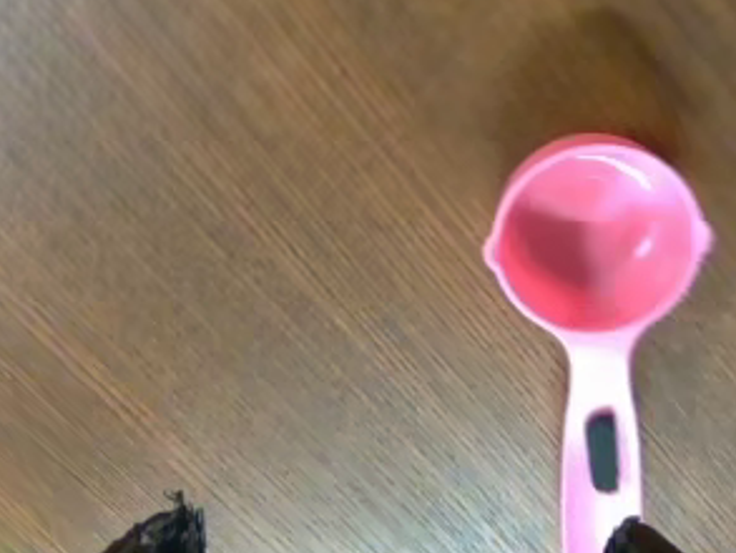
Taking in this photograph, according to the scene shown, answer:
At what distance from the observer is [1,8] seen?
0.687 feet

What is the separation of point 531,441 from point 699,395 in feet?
0.155

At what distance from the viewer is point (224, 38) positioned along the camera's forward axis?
0.666ft

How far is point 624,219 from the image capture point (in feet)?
0.639

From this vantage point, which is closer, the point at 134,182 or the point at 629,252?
the point at 629,252

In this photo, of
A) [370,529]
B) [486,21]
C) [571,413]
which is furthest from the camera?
[370,529]

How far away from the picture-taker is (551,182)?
0.195m

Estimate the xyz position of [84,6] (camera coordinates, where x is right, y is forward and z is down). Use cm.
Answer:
(-7.0, 20.6, -6.7)

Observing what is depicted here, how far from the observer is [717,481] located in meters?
0.222

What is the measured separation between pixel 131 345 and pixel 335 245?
6.8cm

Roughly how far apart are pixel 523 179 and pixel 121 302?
11.9cm

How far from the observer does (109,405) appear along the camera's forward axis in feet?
0.802

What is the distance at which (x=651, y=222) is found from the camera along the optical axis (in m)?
0.187

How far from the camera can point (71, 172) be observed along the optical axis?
0.221 meters

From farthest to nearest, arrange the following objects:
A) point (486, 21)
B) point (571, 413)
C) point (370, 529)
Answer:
point (370, 529), point (571, 413), point (486, 21)

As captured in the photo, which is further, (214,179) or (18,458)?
(18,458)

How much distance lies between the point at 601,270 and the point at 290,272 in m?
0.082

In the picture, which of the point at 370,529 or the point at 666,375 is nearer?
the point at 666,375

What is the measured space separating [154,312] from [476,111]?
0.344ft

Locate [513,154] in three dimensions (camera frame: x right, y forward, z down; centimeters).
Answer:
(3.6, 20.1, -3.0)

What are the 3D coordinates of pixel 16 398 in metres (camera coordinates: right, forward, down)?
(-0.104, 0.249, 0.036)

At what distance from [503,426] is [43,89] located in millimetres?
152

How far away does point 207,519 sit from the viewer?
0.830ft
